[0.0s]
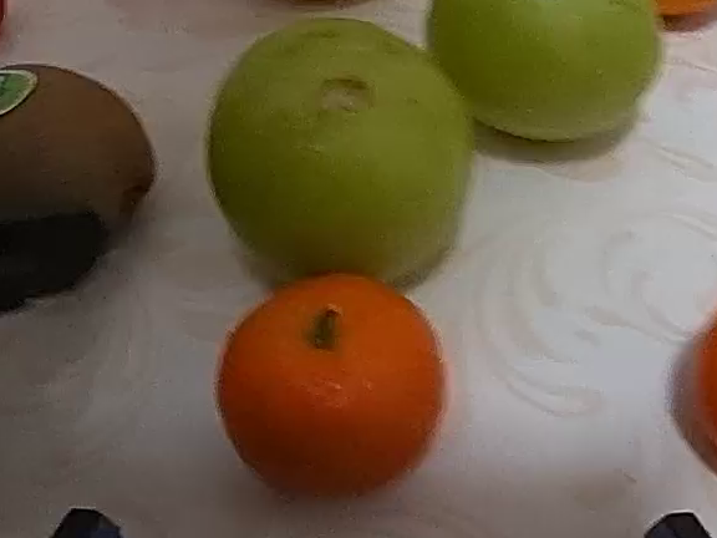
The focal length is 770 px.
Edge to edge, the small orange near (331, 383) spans 3.7 centimeters.
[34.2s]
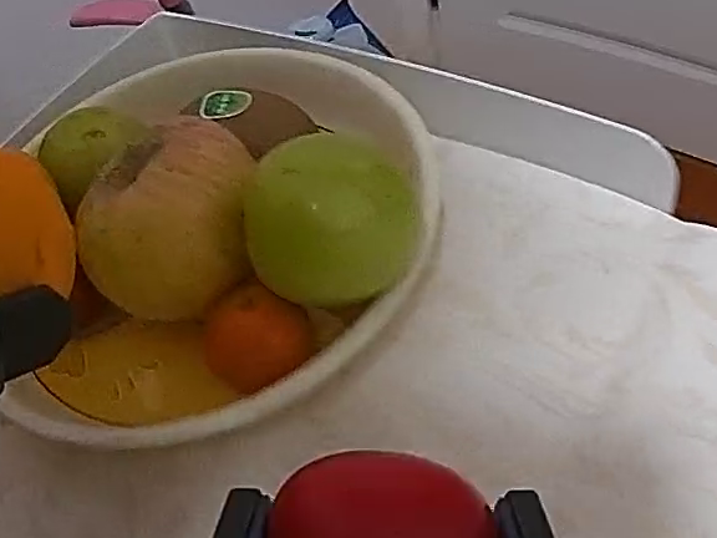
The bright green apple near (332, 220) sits 21.6 centimeters from the camera.
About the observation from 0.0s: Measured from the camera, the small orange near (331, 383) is 11.5 centimeters away.
